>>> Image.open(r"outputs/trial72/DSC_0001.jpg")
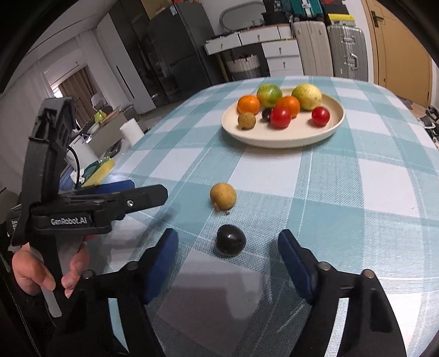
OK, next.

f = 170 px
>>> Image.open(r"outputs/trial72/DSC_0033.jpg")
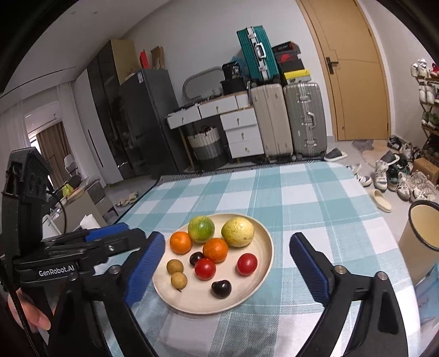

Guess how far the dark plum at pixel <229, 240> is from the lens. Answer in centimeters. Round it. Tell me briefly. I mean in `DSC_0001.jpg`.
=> The depth is 13 centimetres.
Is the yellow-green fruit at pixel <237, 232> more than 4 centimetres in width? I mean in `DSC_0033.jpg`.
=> Yep
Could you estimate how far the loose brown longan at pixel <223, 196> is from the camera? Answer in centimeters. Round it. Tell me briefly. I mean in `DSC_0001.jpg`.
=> Somewhere near 16 centimetres.
